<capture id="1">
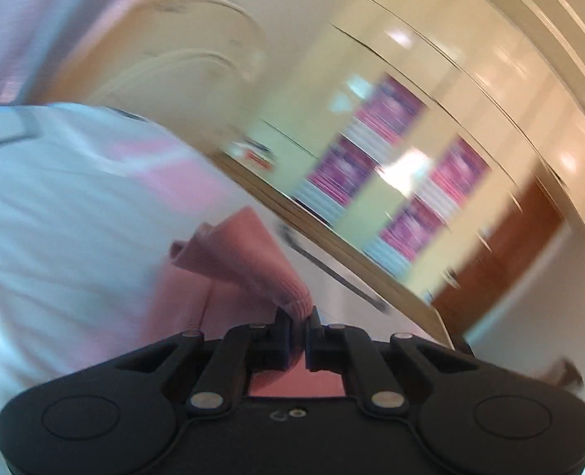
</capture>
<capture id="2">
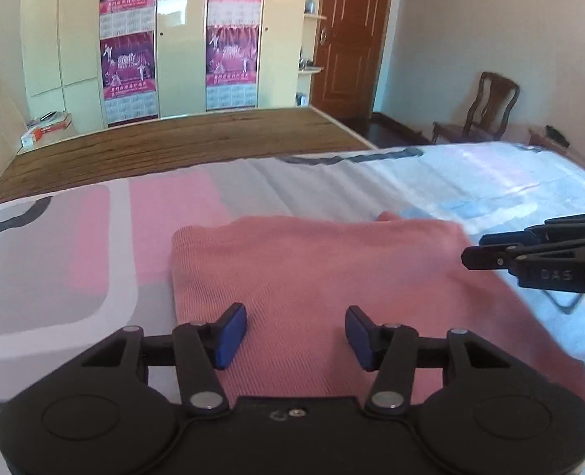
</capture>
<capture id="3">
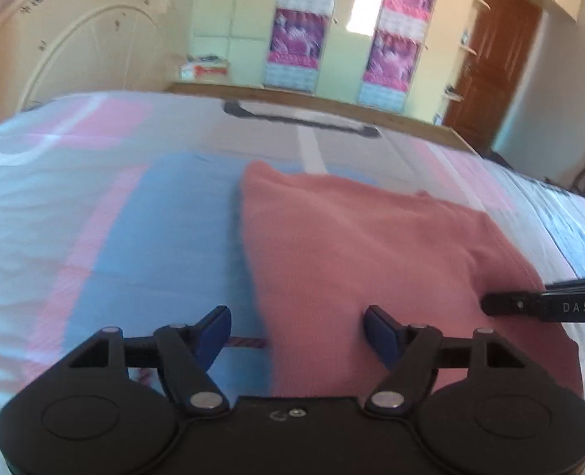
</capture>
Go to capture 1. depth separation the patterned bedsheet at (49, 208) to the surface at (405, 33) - 5.4 ft
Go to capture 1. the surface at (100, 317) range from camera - 0.6 ft
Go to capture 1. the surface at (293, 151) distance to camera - 7.7 ft
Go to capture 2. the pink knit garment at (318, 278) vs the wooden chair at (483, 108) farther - the wooden chair
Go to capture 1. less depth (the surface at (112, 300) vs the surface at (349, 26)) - the surface at (112, 300)
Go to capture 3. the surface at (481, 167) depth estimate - 1.5 ft
